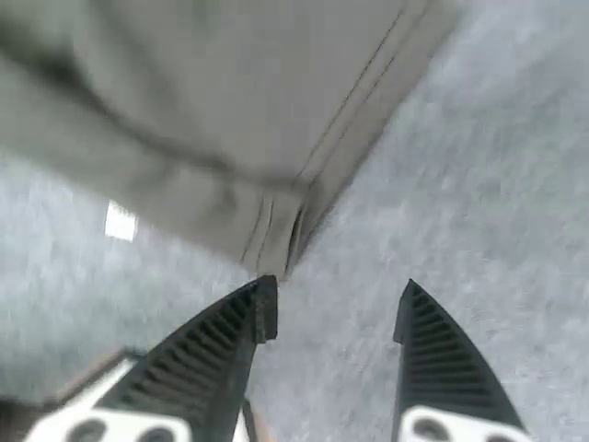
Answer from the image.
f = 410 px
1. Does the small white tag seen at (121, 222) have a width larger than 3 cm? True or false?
False
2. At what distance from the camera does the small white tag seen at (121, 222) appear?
I'd say 19.6 cm.
